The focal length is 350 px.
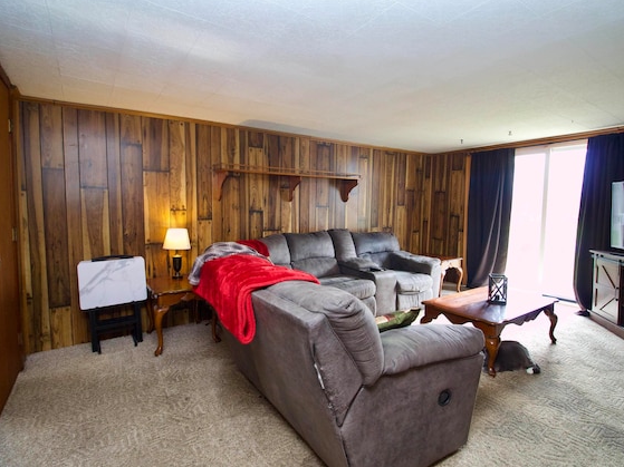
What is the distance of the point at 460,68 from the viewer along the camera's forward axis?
2.23 m

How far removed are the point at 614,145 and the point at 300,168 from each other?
3585 mm

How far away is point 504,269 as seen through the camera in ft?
16.3

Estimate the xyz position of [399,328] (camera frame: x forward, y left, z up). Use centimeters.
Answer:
(187, -47, -51)

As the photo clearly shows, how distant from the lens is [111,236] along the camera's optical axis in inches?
134

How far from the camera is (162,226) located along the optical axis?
3.62 metres

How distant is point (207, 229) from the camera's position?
388 centimetres

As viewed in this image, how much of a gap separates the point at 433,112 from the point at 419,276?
197cm

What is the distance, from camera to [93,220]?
3321 mm

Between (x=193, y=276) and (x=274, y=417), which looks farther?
(x=193, y=276)

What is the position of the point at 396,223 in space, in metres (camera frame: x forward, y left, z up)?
(5.61, -1.38, 0.16)

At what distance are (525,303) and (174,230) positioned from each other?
330 centimetres

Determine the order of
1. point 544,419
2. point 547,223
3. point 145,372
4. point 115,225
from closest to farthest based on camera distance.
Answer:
point 544,419
point 145,372
point 115,225
point 547,223

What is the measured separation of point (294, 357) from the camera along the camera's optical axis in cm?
157

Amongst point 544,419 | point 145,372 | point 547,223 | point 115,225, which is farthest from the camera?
point 547,223

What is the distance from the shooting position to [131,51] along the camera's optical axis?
2.09 metres

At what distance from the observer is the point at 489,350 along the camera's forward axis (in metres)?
2.62

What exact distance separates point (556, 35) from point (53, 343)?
4379mm

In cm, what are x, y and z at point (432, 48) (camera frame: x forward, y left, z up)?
(195, -68, 104)

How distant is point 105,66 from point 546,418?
142 inches

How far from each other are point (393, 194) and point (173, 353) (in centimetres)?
387

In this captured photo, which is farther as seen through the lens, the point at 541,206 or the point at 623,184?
the point at 541,206

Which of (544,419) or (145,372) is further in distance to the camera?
(145,372)
